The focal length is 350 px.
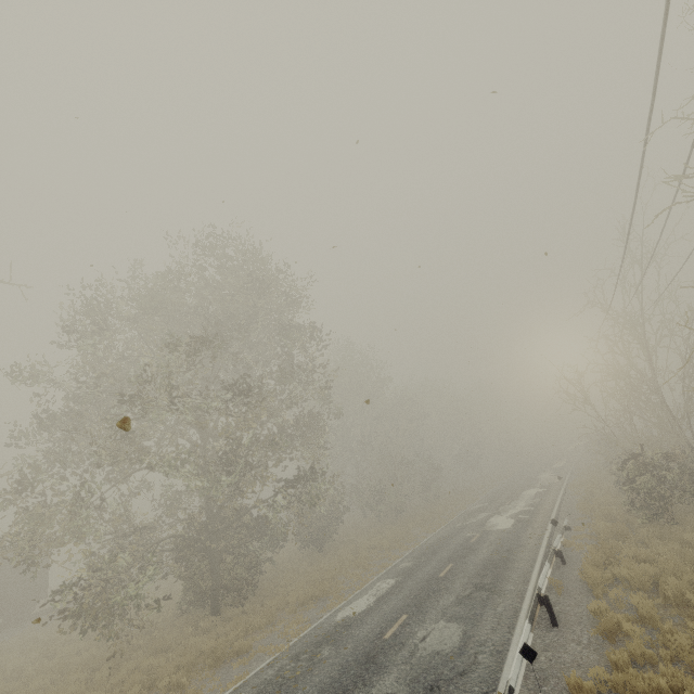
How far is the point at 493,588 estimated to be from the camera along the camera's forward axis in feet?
40.0

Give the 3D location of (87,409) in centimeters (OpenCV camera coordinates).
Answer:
(-1193, 287, 1595)

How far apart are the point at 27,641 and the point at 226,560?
40.4 ft

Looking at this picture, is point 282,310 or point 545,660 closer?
point 545,660

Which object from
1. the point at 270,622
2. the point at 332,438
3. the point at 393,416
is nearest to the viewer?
the point at 270,622

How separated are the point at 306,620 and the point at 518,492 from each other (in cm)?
2380

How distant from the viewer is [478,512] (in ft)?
86.0

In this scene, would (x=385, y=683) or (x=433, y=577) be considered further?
(x=433, y=577)

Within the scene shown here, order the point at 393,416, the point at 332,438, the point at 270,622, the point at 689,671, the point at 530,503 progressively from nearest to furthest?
1. the point at 689,671
2. the point at 270,622
3. the point at 530,503
4. the point at 332,438
5. the point at 393,416

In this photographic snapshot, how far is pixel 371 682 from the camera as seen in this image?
8.34 metres

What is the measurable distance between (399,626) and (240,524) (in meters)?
11.4

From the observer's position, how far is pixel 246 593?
18469 millimetres

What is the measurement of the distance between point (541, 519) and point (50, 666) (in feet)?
81.8

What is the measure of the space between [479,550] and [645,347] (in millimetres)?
15478

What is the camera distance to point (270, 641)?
1270cm

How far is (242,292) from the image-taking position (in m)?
18.0

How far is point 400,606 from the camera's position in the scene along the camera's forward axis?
40.4 feet

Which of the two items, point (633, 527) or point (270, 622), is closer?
point (270, 622)

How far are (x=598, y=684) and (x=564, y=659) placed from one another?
1303 millimetres

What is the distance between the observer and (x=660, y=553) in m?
12.0
